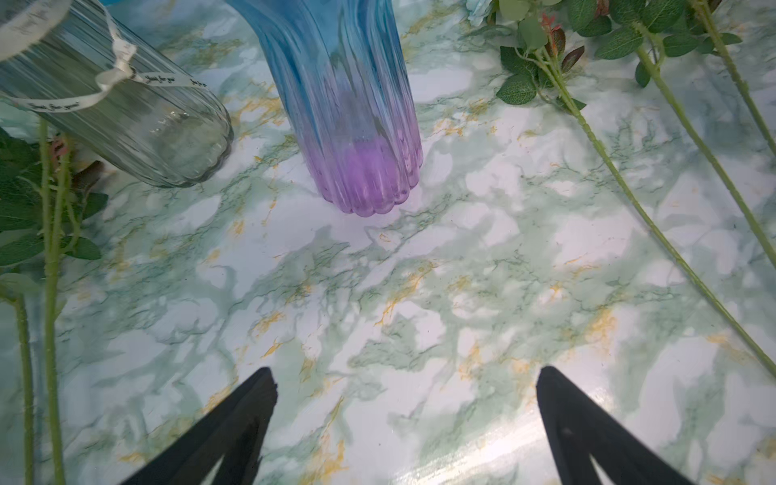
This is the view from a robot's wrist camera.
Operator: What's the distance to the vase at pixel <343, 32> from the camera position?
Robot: about 6.7 inches
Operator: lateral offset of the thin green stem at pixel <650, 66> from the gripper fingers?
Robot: 10.2 inches to the right
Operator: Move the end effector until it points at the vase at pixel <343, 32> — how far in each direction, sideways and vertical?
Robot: 1.4 inches to the left / 4.5 inches up
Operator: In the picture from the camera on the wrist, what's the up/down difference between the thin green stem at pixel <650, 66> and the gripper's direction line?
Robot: 4.0 inches up
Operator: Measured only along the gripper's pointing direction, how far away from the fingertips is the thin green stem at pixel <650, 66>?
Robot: about 10.2 inches
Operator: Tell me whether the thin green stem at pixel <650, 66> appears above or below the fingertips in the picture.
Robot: above
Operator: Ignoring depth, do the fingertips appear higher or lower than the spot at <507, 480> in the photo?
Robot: higher
